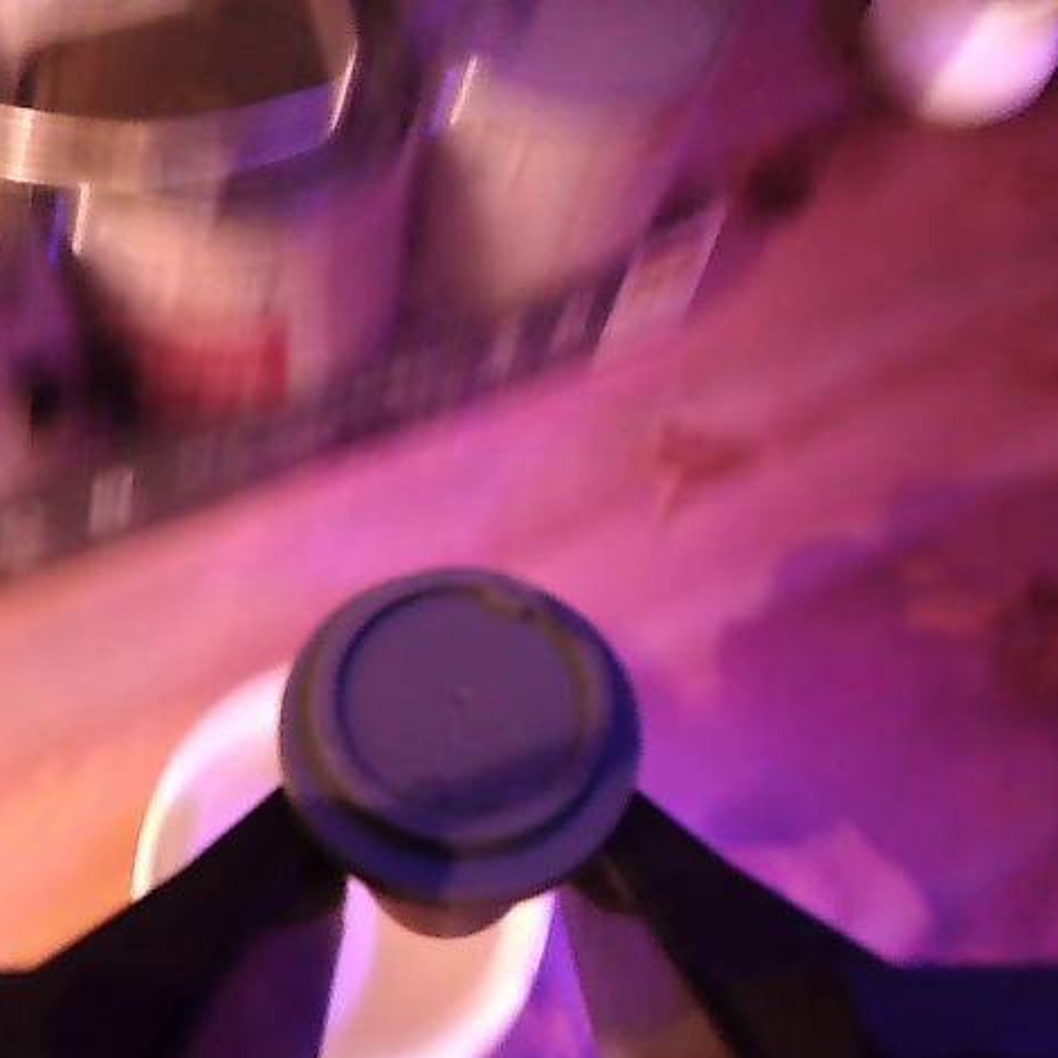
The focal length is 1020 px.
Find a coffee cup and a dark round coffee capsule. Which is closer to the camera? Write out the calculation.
Coffee cup: at (185, 821), depth ≈ 20.5 cm
Dark round coffee capsule: at (459, 731), depth ≈ 9.0 cm
Depths: 9.0 < 20.5
Closer to the camera: dark round coffee capsule
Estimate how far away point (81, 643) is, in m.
0.314
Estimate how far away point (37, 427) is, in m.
0.258
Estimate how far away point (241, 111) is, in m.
0.241
